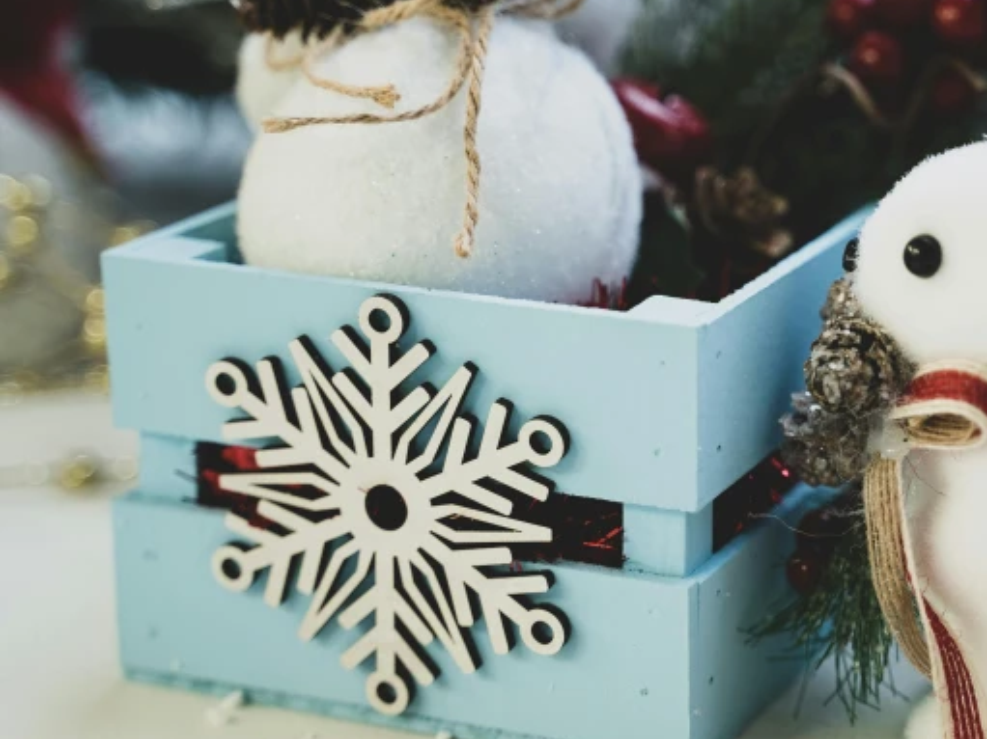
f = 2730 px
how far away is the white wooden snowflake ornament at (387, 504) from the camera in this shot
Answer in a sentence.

Seen from the camera, the white wooden snowflake ornament at (387, 504) lies at a depth of 0.538 meters.

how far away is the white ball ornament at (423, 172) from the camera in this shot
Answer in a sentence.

Seen from the camera, the white ball ornament at (423, 172) lies at a depth of 0.525 meters.

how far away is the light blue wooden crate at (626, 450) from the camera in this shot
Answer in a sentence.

Seen from the camera, the light blue wooden crate at (626, 450) lies at a depth of 0.514 meters.

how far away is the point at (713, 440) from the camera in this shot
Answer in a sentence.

Seen from the camera, the point at (713, 440) lies at a depth of 0.515 meters.

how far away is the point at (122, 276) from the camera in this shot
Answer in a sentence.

Seen from the camera, the point at (122, 276) lies at a depth of 0.549 meters.

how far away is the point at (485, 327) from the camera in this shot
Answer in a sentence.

Seen from the camera, the point at (485, 327) lies at a depth of 0.519 meters.

